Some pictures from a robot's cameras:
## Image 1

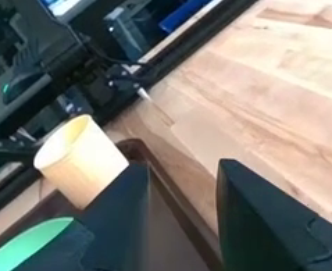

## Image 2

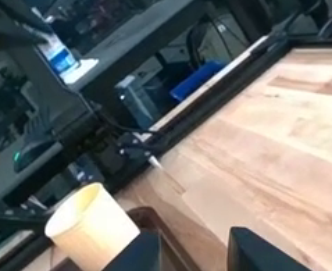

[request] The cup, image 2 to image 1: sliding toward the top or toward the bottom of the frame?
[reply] Toward the top.
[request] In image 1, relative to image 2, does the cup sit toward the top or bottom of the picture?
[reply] Top.
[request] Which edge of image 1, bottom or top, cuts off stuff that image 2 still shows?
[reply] Top.
